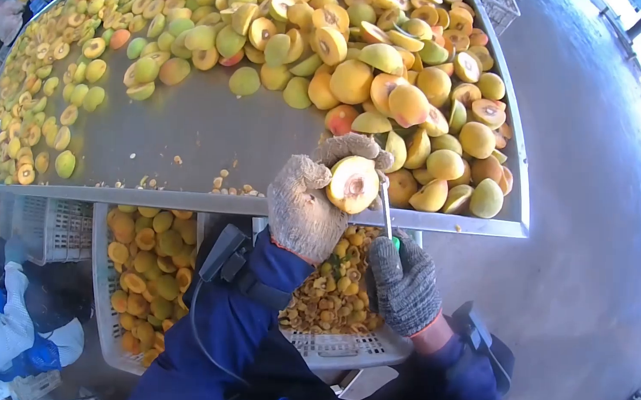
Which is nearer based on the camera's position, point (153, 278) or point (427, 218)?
point (427, 218)

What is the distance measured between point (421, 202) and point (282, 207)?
226 millimetres

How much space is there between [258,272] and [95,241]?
0.590m

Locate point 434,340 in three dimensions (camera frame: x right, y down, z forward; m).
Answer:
(0.129, 0.152, 0.244)

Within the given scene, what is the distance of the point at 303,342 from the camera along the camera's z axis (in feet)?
2.027

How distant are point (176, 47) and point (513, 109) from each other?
26.79 inches

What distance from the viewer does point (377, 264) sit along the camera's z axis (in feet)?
0.834

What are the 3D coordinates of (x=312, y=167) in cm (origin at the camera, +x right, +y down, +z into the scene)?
(-0.8, -3.0, 25.0)

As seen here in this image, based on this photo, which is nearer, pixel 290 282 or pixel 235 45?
pixel 290 282

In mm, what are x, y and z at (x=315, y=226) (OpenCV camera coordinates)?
(-5, 27, 267)

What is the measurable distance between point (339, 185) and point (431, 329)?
0.190 metres

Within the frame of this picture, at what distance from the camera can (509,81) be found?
1.352ft

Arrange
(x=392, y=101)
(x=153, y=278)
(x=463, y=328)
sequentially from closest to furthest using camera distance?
1. (x=463, y=328)
2. (x=392, y=101)
3. (x=153, y=278)

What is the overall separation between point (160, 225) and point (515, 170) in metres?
0.799

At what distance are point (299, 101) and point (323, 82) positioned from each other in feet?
0.184

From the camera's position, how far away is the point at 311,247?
0.269 m

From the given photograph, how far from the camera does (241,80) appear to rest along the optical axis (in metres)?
0.423

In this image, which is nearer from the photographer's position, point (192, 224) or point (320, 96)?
point (320, 96)

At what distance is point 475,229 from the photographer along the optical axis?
1.203ft

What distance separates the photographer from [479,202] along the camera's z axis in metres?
0.354

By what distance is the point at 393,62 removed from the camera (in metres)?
0.329

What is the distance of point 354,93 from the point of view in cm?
36.5

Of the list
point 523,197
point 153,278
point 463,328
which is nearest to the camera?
point 463,328
